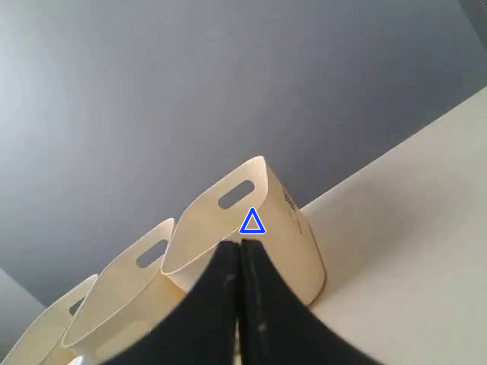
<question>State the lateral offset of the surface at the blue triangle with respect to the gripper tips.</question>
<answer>Right: 0.015 m.</answer>
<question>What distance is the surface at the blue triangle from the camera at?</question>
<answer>~0.420 m.</answer>
